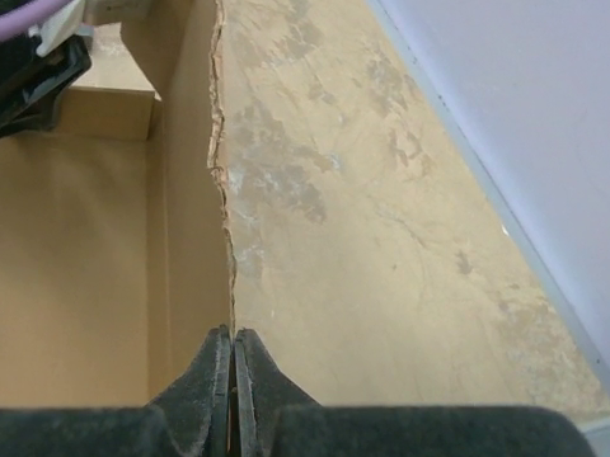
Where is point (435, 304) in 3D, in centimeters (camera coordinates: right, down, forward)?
(11.9, 7.0, 52.9)

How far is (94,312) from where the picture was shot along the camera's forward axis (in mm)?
392

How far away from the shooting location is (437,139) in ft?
1.935

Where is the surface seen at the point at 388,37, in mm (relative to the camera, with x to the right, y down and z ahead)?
(90, -211, 622)

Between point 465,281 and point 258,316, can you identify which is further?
point 465,281

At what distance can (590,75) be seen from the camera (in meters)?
0.505

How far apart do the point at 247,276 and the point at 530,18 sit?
34.7cm

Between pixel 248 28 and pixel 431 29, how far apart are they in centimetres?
20.3

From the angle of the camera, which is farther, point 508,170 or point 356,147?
point 508,170

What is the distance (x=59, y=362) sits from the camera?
372mm

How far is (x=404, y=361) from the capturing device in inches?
19.63

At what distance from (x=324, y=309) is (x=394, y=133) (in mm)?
200

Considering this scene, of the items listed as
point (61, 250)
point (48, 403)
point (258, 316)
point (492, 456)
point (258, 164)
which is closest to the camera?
point (492, 456)

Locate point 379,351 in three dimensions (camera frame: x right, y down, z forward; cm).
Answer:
(6.3, 10.7, 49.1)

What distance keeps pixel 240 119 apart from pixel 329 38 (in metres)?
0.145

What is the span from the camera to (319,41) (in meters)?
0.566

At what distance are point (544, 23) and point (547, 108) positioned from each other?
0.256 ft

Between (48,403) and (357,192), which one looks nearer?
(48,403)

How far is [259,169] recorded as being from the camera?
49.6cm

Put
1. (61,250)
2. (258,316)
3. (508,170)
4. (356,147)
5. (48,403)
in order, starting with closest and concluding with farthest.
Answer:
(48,403) → (61,250) → (258,316) → (356,147) → (508,170)

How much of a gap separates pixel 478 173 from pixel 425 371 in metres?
0.229

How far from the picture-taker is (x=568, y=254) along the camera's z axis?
594mm

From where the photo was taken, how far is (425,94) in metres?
0.619
